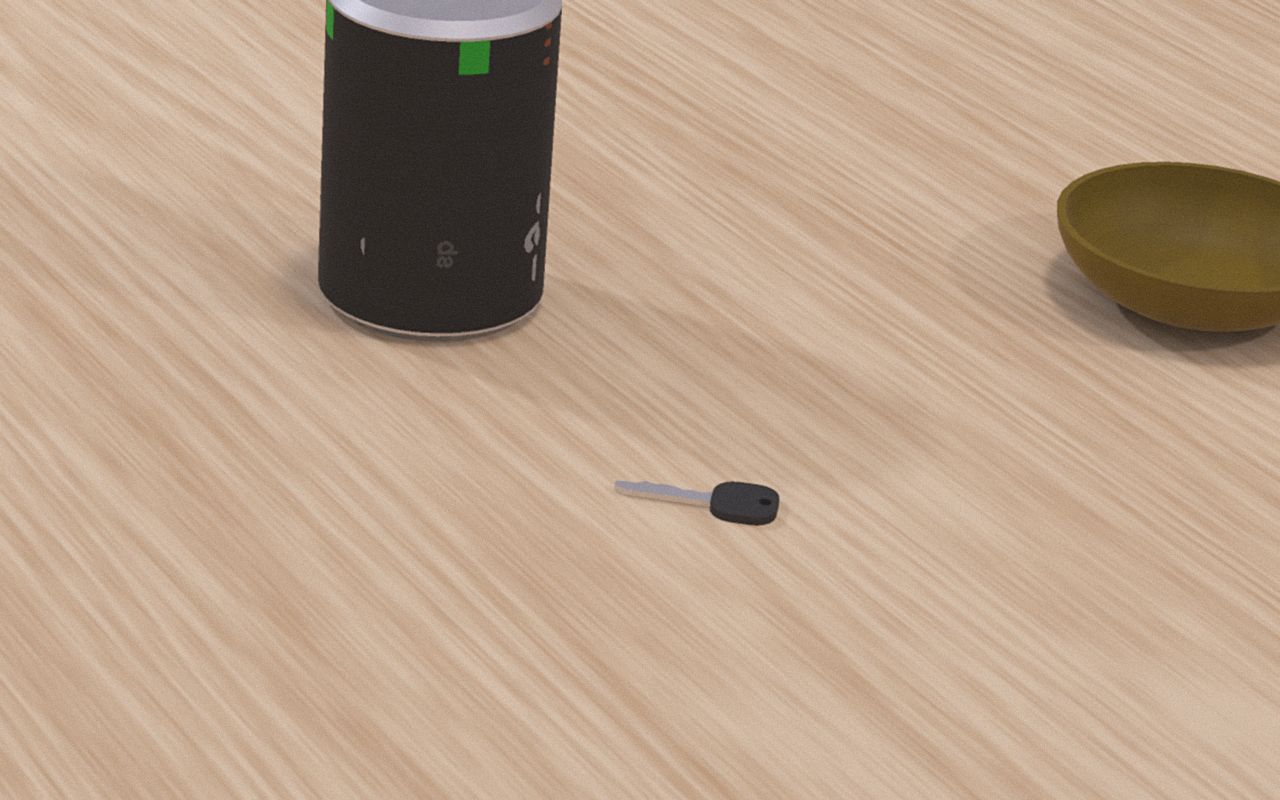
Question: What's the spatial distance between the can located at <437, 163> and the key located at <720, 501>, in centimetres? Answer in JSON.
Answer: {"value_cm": 14.3}

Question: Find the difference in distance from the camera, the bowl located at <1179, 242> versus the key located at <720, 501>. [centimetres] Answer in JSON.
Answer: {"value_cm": 17.7}

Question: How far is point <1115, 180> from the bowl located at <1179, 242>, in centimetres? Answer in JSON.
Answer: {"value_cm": 3.1}

